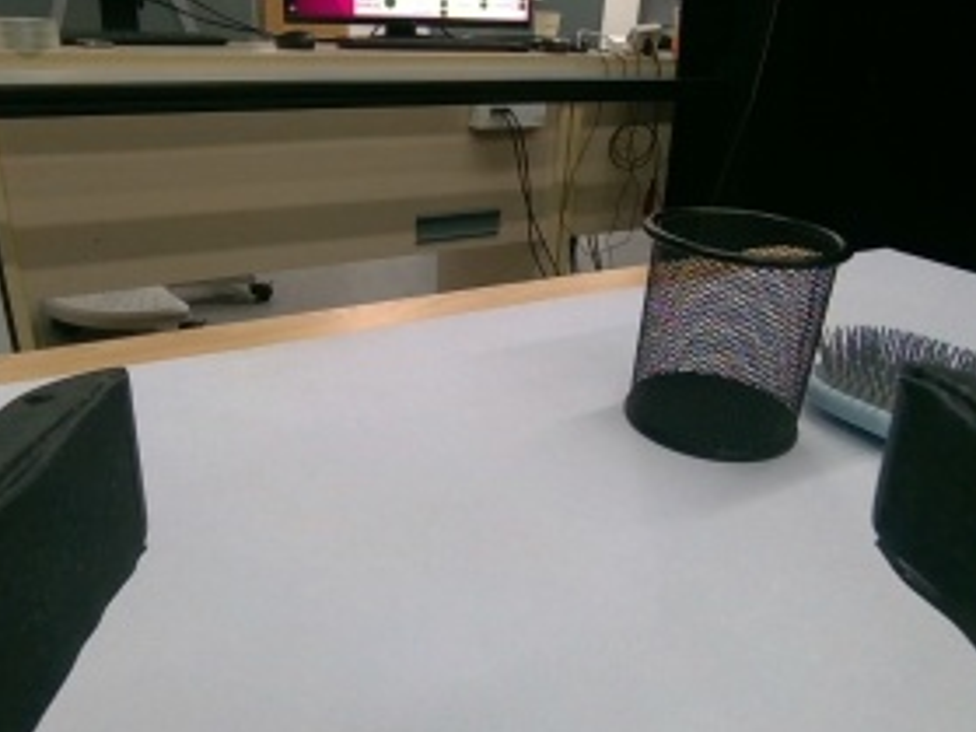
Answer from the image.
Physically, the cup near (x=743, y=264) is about 123 millimetres in length.
